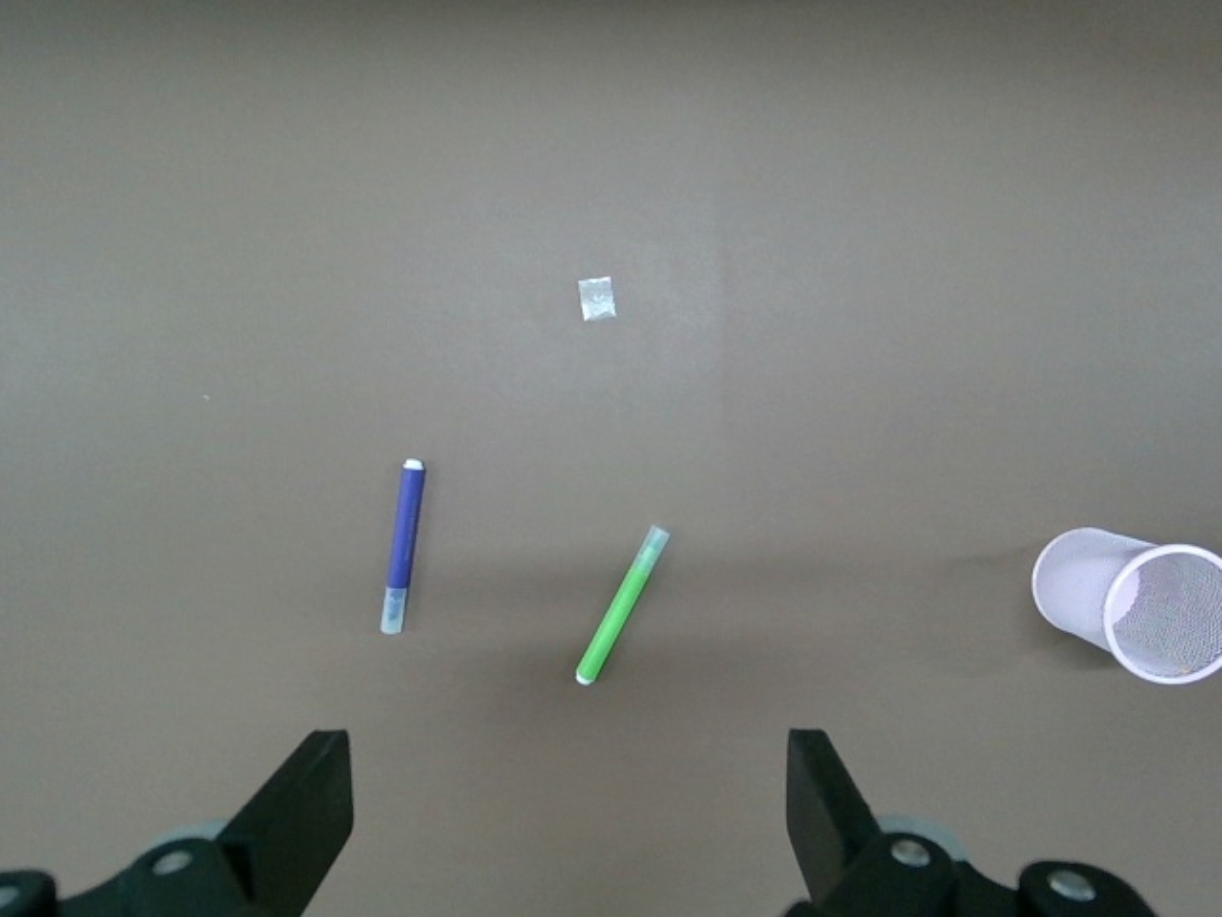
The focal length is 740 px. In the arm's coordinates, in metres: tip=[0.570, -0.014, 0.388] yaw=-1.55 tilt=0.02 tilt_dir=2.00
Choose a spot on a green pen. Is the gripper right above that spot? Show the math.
Green pen: pixel (652, 549)
Spot straight below the gripper: (614, 499)
Gap right in the picture ~ 0.027 m
Gap up in the picture ~ -0.037 m
Picture right, in the arm's axes = (cos(yaw), sin(yaw)) = (cos(-1.55), sin(-1.55)) = (0.021, -1.000)
Picture up, in the arm's axes = (-sin(yaw), cos(yaw)) = (1.000, 0.021)
Move = gap right * picture right + gap up * picture up = 0.027 * (0.021, -1.000) + (-0.037) * (1.000, 0.021) = (-0.036, -0.028) m
New position = tip + move = (0.570, -0.014) + (-0.036, -0.028) = (0.534, -0.042) m
Length of the move = sqrt((-0.036)**2 + (-0.028)**2) = 0.046 m
Lined up (within 0.02 m)? 0.046 >= 0.02, so no
